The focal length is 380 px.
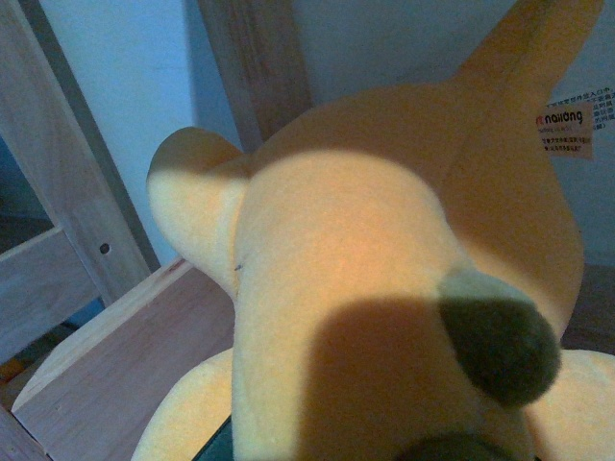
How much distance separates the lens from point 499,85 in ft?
0.416

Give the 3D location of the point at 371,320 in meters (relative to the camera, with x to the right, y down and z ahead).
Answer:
(0.010, 0.014, 0.063)

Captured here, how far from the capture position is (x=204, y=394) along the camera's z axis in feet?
0.357

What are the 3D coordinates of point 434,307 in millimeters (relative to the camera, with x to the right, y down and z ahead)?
(21, 12, 64)

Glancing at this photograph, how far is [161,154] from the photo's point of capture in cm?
13.4

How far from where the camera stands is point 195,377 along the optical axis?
114 mm

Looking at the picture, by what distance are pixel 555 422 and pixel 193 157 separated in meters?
0.128

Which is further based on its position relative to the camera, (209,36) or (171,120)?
(171,120)

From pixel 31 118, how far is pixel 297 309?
1.339 feet

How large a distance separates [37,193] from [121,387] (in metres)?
0.305

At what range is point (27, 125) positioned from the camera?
1.169 ft

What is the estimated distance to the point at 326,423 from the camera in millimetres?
56

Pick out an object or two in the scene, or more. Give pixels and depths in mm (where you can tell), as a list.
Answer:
- dark round nose (500, 351): 58 mm
- wooden shelf board (126, 356): 162 mm
- orange-yellow plush toy (365, 260)
- white label (567, 130)

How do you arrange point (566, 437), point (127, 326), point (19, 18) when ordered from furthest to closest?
point (19, 18) > point (127, 326) > point (566, 437)

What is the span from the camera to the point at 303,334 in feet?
0.210

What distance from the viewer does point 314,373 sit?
0.197ft

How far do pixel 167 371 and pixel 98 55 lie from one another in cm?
33.6

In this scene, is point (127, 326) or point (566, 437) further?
point (127, 326)
